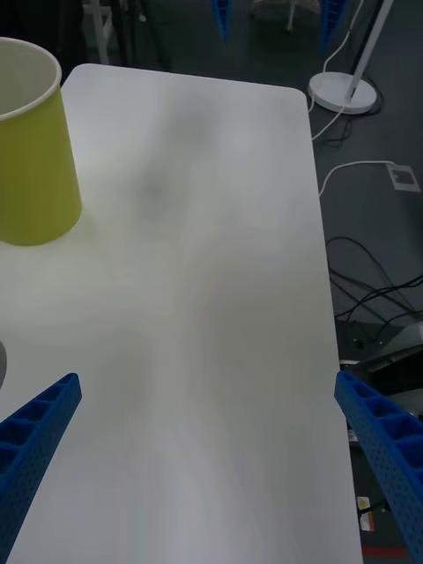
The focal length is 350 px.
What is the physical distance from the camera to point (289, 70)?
2573 millimetres

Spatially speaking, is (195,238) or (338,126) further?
(338,126)

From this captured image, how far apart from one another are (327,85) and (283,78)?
0.347 metres

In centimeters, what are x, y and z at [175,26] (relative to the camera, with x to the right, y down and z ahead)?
(-29.1, -218.2, 290.9)

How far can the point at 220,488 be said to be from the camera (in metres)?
0.396

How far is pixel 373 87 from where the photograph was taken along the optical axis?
2.455m

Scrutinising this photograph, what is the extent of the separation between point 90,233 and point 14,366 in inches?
9.49

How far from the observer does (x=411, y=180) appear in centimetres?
190.2

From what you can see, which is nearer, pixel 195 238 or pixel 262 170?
pixel 195 238

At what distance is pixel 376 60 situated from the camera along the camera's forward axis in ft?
8.855

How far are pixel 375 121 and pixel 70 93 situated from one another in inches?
81.36

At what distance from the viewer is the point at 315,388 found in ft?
1.542

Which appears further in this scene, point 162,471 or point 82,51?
point 82,51

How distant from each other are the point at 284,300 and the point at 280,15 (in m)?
3.657

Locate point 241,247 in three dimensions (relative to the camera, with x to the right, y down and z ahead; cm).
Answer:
(5.3, -6.3, 59.7)

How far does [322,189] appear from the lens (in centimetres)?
182.1

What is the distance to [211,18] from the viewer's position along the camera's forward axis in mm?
3032
